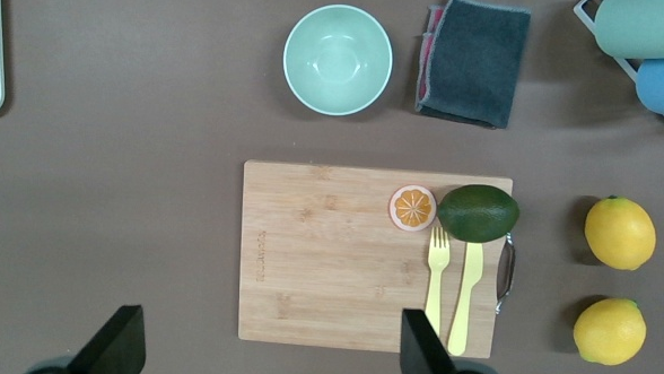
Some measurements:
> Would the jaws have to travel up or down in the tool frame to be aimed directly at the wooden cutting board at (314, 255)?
Down.
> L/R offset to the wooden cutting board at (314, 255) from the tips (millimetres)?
26 mm right.
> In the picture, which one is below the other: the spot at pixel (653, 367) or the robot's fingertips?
The spot at pixel (653, 367).
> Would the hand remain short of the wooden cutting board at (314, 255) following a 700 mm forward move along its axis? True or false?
False.
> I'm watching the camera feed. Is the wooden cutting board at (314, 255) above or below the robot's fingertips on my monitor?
Above.
